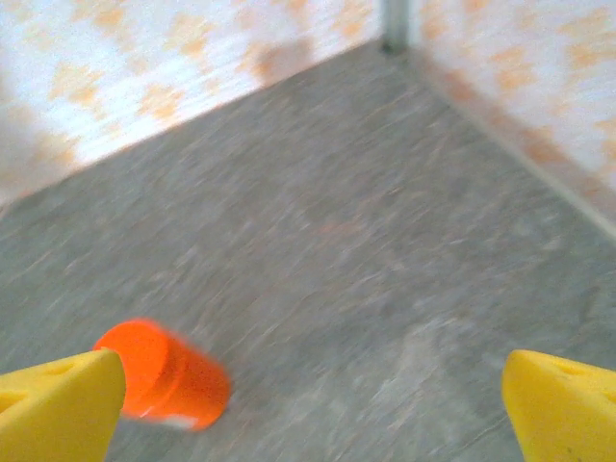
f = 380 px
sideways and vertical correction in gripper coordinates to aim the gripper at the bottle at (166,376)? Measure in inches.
left 3.4 inches, then down 4.0 inches
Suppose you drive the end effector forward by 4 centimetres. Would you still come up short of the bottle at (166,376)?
yes
